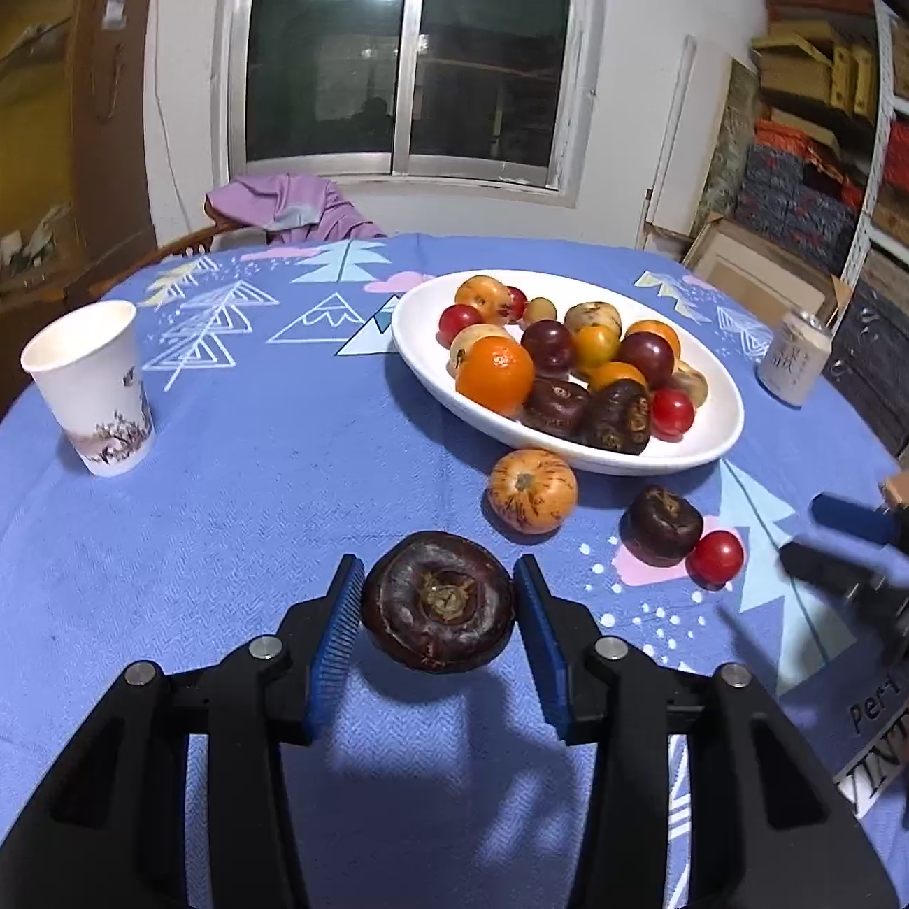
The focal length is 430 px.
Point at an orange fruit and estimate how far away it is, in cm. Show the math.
Pixel: (496, 370)
Edges: (466, 355), (530, 389)
Size in pixels = √((530 - 466)² + (389 - 355)²) = 72 px
Physical size ≈ 3.8 cm
Depth = focal length × physical size / size in pixels = 430 × 3.8 / 72 = 22.7 cm
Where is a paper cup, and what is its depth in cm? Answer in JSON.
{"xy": [84, 364], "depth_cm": 15.0}
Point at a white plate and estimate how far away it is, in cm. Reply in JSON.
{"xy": [717, 427], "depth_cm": 24.4}
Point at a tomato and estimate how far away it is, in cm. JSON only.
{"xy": [674, 412], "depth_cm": 23.5}
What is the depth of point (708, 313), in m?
0.460
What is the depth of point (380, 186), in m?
1.120
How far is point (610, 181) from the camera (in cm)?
116.1
